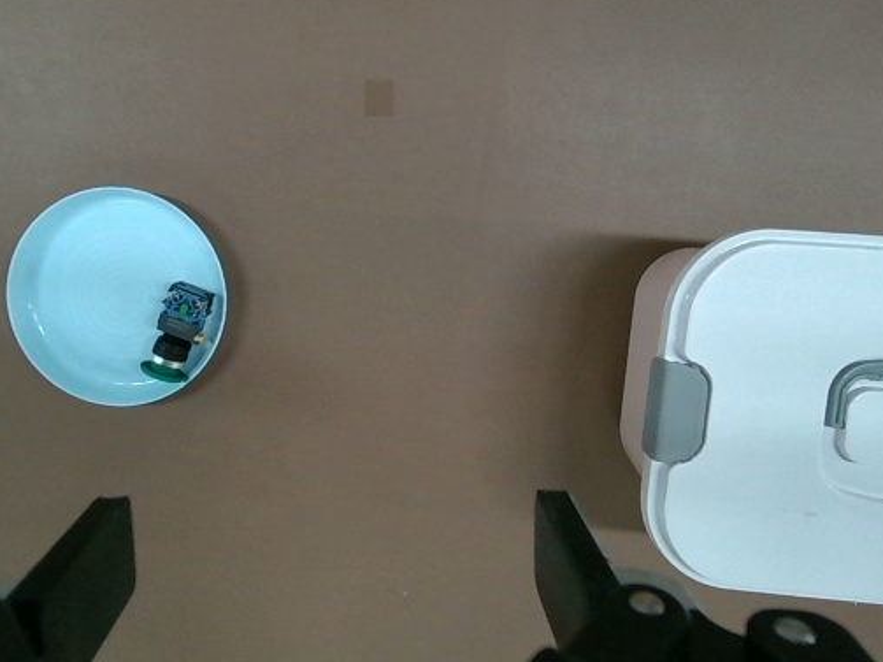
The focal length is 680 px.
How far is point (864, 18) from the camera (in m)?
0.55
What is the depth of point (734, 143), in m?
0.56
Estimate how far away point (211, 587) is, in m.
0.60
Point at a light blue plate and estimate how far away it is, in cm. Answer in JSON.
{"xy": [97, 262], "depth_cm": 57.9}
